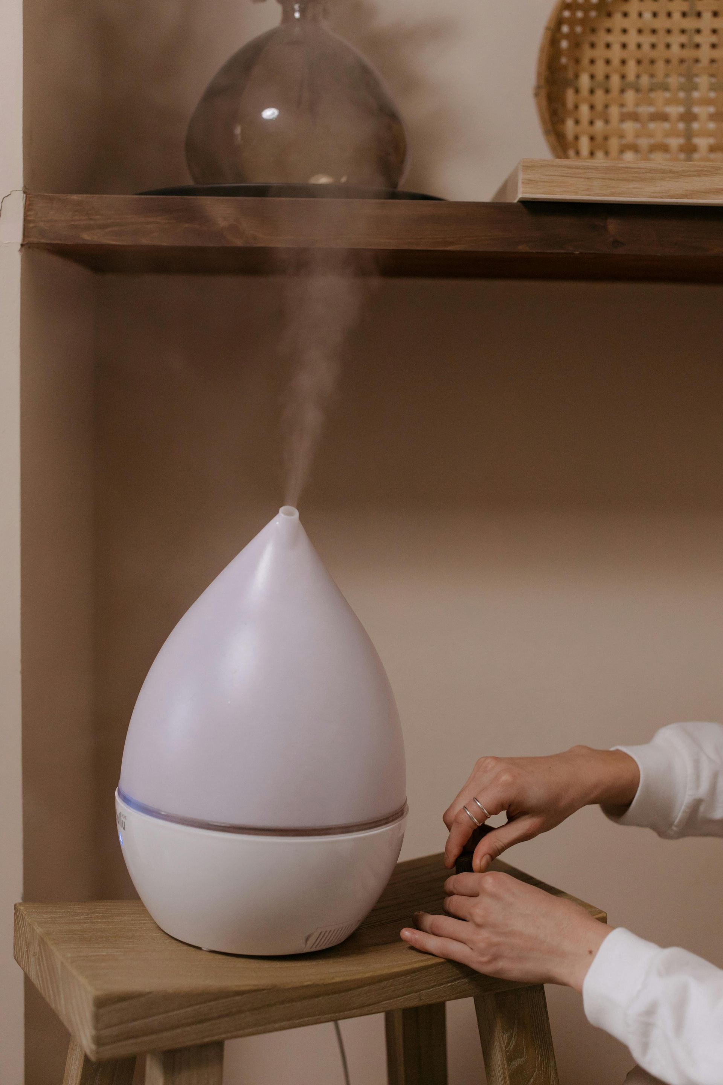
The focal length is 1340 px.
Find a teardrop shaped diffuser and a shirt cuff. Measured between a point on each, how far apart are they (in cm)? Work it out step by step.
Teardrop shaped diffuser: pixel (263, 761), depth ≈ 99.5 cm
Shirt cuff: pixel (617, 981), depth ≈ 102.6 cm
Offset in the image plane ≈ 32.1 cm
Depth offset = 102.6 − 99.5 = 3.1 cm
Total distance = √(offset in the image plane² + depth offset²) = √(32.1² + 3.1²) = 32.2 cm
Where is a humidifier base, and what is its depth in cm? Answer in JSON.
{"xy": [255, 883], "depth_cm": 100.0}
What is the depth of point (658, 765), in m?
1.300
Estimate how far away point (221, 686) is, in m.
1.012
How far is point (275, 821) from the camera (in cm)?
99.6
